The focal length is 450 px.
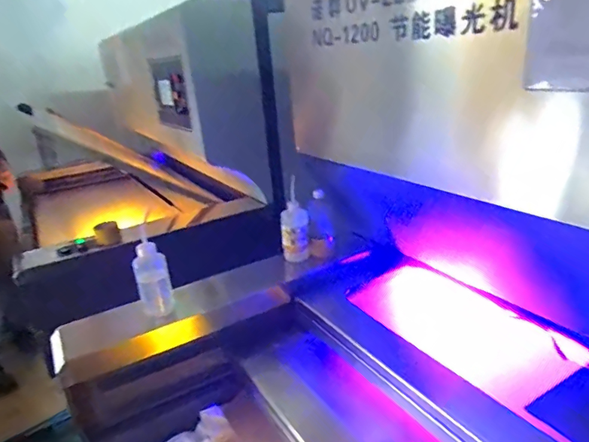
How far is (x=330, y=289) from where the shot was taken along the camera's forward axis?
3.995ft

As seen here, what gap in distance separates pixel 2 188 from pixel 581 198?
2675 millimetres

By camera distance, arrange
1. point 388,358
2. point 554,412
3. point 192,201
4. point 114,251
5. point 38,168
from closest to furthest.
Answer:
point 554,412 < point 388,358 < point 114,251 < point 192,201 < point 38,168

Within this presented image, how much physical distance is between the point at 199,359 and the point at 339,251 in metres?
0.491

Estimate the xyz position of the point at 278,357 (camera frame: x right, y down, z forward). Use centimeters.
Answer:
(-4.0, 33.1, 109.9)

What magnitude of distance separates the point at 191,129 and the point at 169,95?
0.233 metres

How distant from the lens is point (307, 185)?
1246mm

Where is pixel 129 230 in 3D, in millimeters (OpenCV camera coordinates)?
(-579, 33, 1594)

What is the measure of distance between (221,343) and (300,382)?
0.215 m

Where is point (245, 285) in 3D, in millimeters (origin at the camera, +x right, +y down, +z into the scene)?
(-136, 181, 1264)

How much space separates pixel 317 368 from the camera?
111.4cm

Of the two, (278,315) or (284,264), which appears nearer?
(278,315)

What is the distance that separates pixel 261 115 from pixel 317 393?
1.178 metres

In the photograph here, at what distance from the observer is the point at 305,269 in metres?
1.316

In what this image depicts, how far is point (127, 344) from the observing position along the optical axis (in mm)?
1009

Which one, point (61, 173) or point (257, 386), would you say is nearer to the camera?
point (257, 386)

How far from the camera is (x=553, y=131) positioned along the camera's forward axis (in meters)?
2.375

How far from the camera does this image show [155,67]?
1597 mm

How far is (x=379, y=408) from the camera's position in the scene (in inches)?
43.54

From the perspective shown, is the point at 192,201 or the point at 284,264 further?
the point at 192,201

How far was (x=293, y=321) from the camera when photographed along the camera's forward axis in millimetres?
1095

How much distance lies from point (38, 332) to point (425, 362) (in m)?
1.604

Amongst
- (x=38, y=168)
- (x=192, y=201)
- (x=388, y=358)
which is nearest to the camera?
(x=388, y=358)
